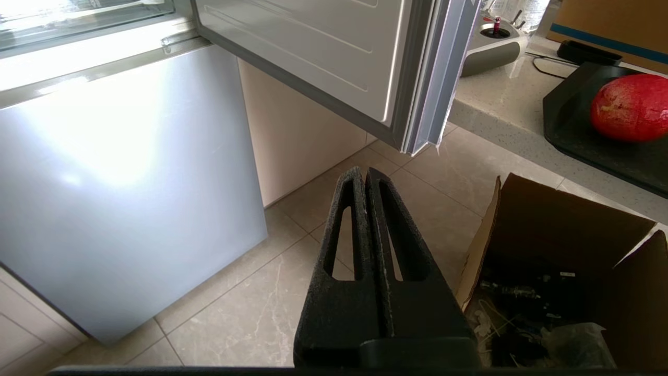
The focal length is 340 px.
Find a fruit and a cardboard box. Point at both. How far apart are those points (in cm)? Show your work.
Fruit: pixel (629, 105), depth ≈ 39.7 cm
Cardboard box: pixel (546, 228), depth ≈ 112.2 cm
Gap across the image ≈ 42.6 cm
Depth gap = 112.2 - 39.7 = 72.5 cm
Distance = sqrt(gap across the image^2 + depth gap^2) = sqrt(42.6^2 + 72.5^2) = 84.1 cm
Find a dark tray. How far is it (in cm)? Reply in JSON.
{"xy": [632, 161], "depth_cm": 40.3}
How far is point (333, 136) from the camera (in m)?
1.430
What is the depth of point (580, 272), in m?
1.158
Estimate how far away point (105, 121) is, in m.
0.696
